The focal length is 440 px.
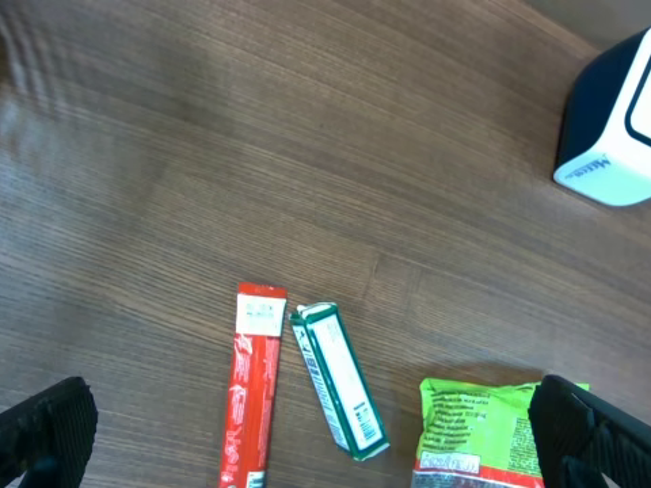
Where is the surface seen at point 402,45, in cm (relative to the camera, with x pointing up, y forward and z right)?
(16.5, 36.7, 6.3)

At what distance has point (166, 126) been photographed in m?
0.29

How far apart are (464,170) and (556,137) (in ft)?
0.36

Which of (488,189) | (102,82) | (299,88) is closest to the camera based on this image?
(102,82)

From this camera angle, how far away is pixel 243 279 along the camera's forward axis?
11.64 inches

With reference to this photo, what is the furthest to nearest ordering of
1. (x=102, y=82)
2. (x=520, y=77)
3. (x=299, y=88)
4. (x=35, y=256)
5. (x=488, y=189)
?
(x=520, y=77) > (x=488, y=189) > (x=299, y=88) > (x=102, y=82) > (x=35, y=256)

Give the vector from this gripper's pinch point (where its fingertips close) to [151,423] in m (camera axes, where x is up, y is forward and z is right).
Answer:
(-0.076, 0.170, -0.104)

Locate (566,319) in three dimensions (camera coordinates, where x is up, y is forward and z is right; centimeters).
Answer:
(-6.4, 37.6, 20.4)

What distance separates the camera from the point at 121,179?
0.28m

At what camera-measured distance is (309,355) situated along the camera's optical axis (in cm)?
28.0

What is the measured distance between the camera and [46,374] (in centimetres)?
25.1

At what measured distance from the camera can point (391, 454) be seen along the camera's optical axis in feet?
1.02

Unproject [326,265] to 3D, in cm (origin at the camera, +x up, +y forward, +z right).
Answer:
(-1.5, 31.6, 0.0)

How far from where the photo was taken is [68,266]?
0.26m

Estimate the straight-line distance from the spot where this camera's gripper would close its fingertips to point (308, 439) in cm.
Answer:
22.1

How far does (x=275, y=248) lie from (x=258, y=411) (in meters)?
0.11

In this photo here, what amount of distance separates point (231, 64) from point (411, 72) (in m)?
0.15

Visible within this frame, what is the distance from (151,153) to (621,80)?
1.152 ft

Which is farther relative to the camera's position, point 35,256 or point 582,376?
point 582,376

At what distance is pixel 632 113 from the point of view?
1.105 feet

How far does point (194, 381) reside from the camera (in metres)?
0.28

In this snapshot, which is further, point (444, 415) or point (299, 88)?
point (299, 88)

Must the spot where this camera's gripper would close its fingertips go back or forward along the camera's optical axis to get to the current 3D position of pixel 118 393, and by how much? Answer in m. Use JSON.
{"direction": "forward", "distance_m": 0.167}

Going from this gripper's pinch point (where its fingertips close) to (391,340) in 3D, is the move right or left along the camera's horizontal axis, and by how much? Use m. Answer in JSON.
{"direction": "right", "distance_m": 0.051}

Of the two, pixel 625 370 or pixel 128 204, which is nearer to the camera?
pixel 128 204

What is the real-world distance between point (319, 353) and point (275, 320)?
3.9 centimetres

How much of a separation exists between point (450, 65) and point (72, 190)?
1.020 ft
